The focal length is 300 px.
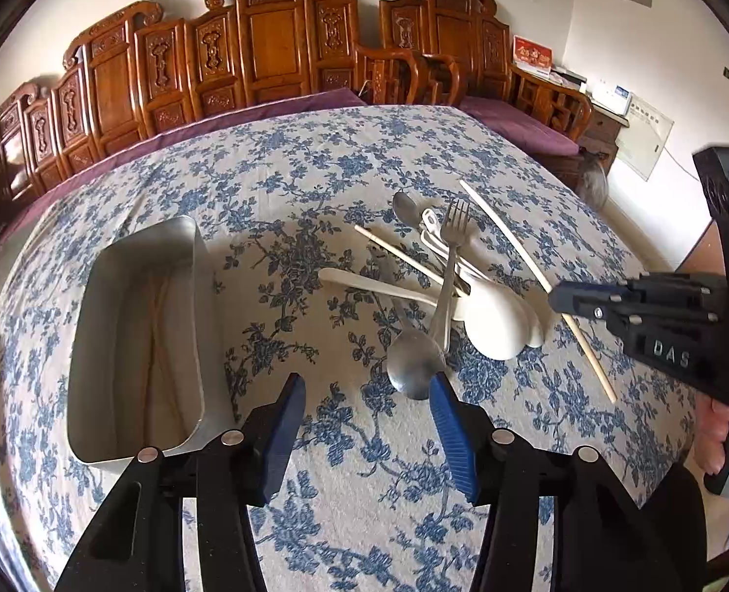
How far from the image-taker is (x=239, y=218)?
1.031ft

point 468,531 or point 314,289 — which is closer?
point 468,531

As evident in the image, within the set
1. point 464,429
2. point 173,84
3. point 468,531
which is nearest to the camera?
point 464,429

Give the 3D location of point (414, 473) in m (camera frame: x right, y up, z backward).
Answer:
(0.031, -0.112, -0.164)

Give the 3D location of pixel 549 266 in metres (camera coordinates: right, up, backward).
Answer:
(0.203, 0.034, -0.285)

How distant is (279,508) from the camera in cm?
14.7

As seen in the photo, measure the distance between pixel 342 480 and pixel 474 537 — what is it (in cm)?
9.5

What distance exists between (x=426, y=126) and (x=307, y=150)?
25.1 cm

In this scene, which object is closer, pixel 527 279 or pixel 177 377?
pixel 177 377

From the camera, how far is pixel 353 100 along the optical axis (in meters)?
0.92

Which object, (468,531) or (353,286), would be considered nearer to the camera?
(468,531)

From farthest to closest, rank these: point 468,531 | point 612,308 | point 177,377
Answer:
point 177,377 → point 468,531 → point 612,308

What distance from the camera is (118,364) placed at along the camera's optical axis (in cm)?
19.5

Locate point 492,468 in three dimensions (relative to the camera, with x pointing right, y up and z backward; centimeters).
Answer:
(3.5, -4.7, -6.6)

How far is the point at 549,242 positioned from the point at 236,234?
1.179 feet

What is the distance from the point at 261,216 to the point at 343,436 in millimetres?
247

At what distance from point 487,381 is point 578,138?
1294 millimetres

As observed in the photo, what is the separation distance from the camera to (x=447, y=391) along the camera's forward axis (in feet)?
0.34

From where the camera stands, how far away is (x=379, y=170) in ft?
1.26

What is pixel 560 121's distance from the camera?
0.95 metres

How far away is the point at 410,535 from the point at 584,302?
173mm

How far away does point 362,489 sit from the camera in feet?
0.52

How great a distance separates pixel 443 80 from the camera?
2.460 feet
